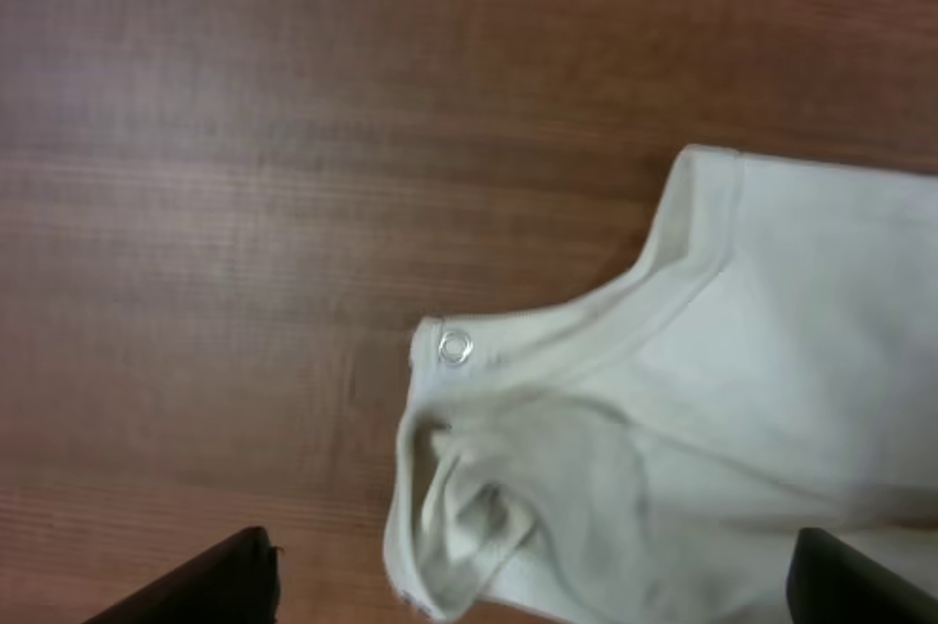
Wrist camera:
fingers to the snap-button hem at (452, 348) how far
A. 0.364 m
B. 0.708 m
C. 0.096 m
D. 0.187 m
C
